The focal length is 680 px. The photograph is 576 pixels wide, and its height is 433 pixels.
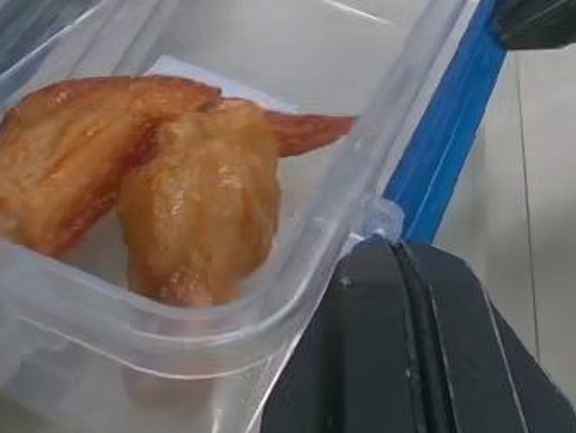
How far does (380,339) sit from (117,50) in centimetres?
19.3

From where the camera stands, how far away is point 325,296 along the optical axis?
0.075 m

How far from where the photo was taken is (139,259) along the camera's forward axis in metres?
0.153

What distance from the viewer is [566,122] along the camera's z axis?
257 mm

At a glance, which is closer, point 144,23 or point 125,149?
point 125,149

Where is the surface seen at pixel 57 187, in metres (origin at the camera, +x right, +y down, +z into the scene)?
(-0.054, -0.007, 0.163)

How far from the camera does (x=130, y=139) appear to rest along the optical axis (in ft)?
0.572

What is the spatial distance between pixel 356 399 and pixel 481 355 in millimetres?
14

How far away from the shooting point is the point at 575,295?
203mm

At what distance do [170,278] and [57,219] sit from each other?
3.3cm

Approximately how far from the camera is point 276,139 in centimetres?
17.5

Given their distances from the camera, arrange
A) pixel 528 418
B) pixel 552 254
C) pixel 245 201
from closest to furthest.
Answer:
1. pixel 528 418
2. pixel 245 201
3. pixel 552 254

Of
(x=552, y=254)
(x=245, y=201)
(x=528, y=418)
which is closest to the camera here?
(x=528, y=418)

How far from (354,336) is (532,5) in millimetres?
127

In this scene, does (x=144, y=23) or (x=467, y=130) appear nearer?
(x=467, y=130)

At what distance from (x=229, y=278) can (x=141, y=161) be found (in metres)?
0.039

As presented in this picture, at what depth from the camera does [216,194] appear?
0.505ft

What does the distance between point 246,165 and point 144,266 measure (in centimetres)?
3.3

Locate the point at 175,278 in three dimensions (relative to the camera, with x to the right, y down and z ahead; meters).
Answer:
(-0.024, 0.013, 0.149)

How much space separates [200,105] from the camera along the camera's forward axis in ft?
0.583

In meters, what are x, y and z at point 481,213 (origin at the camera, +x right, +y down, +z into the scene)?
(0.065, -0.001, 0.221)

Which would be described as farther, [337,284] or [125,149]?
[125,149]

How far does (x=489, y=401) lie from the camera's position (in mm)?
60
